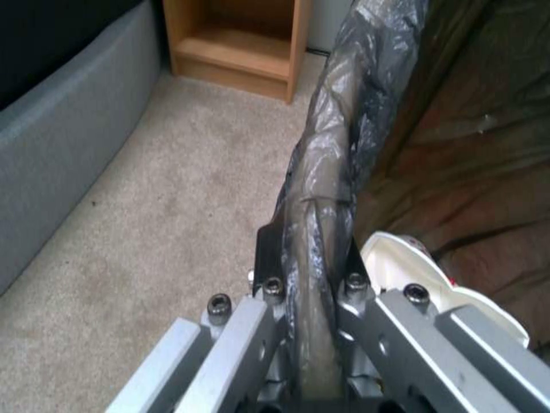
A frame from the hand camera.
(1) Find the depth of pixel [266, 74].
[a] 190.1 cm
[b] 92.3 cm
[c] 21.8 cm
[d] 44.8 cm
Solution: [b]
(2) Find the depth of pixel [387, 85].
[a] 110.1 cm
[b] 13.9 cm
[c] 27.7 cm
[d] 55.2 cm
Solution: [b]
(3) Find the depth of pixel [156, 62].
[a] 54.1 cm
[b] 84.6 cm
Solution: [b]
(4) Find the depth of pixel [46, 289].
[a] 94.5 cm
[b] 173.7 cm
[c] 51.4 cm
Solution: [c]
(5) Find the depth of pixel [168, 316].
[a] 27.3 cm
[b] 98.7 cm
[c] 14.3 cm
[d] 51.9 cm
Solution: [d]
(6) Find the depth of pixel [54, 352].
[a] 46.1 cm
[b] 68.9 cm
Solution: [a]
